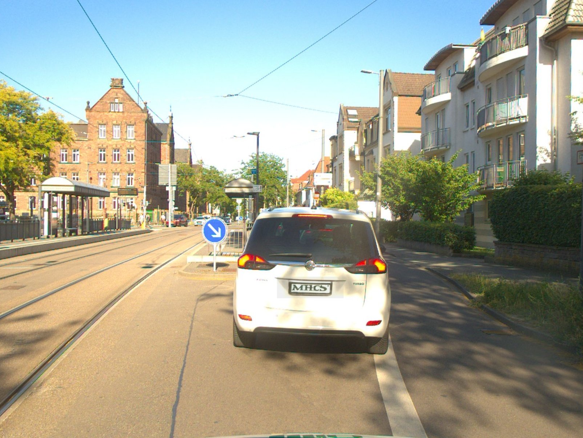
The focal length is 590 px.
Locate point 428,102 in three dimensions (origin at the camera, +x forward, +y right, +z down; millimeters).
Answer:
(37288, 8688, -7023)

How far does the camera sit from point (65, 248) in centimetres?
2685

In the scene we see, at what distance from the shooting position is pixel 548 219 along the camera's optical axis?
15.9m

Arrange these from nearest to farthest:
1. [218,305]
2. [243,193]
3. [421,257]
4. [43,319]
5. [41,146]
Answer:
1. [43,319]
2. [218,305]
3. [421,257]
4. [243,193]
5. [41,146]

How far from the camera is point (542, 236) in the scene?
1641 centimetres

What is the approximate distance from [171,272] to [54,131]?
4591 cm

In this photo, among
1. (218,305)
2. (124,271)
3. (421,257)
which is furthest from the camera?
(421,257)

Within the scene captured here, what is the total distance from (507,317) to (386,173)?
25665 mm

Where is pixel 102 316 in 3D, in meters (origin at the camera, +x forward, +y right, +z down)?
(9.06, -2.92, 1.43)

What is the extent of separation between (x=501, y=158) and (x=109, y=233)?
25021mm

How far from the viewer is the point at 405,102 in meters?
50.0

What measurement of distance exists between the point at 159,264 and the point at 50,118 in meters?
41.9

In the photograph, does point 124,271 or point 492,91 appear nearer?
point 124,271

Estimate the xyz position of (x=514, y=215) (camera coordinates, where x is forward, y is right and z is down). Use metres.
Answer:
(17.82, 6.71, -0.10)

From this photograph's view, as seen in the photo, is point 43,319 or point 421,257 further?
point 421,257

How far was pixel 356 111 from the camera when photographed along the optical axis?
69.1 meters

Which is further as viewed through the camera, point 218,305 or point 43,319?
point 218,305

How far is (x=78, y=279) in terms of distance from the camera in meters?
14.1

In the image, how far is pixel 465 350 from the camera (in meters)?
7.16

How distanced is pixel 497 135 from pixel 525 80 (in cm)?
348

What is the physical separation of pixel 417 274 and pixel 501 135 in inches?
566

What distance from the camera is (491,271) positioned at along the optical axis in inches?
646

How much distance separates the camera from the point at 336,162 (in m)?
72.9
